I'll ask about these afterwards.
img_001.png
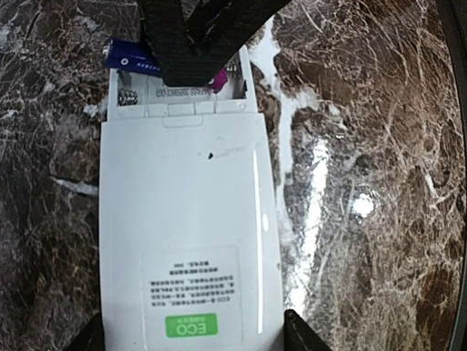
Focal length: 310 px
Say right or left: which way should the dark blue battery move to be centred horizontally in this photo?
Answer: Right
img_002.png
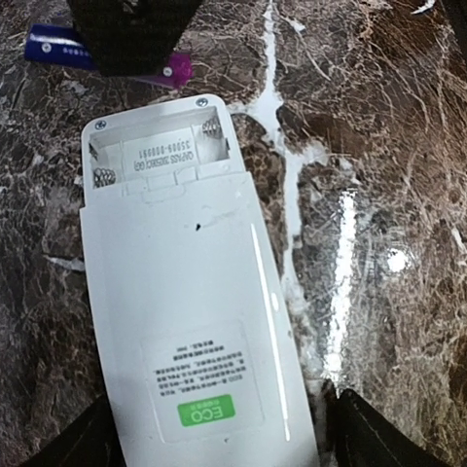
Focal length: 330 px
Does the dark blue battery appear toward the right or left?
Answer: Left
